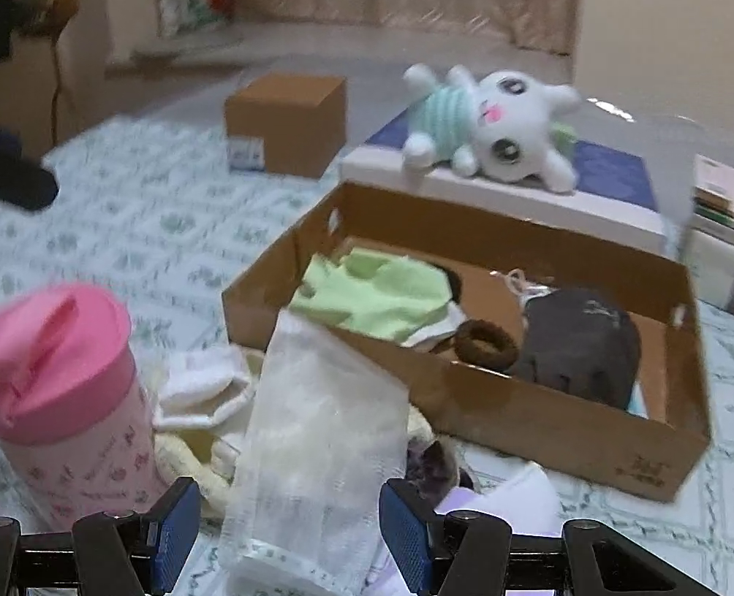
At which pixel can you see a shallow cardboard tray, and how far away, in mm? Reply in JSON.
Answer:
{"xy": [568, 432], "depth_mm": 309}

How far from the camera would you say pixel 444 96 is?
55.3 cm

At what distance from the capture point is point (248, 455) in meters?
0.267

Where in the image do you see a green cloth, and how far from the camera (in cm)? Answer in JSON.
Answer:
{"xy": [373, 293], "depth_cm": 41.8}

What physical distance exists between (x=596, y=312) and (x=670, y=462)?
14.7 centimetres

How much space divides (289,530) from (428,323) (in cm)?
20.7

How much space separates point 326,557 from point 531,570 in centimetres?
18.9

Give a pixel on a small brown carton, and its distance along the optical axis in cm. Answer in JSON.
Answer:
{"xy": [286, 123], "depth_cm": 64.6}

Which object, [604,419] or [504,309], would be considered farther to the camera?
[504,309]

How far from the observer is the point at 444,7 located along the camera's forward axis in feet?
6.262

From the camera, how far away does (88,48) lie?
154.7 cm

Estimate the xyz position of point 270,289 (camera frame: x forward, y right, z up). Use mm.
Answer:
(425, -75, 7)

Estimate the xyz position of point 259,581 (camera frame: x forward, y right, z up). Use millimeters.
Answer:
(252, -53, -146)

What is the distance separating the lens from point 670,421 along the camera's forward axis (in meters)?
0.360

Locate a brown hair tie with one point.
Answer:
(486,341)

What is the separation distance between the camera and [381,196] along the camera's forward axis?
51.9 cm

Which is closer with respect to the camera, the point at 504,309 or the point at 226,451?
the point at 226,451

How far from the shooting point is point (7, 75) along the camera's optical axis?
50.34 inches

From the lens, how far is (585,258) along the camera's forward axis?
469mm

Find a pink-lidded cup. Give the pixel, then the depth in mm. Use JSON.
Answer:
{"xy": [65, 396], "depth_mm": 197}

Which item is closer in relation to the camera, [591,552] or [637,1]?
[591,552]

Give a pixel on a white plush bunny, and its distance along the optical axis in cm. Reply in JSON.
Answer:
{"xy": [495, 126], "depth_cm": 52.6}

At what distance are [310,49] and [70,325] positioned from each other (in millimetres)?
1545
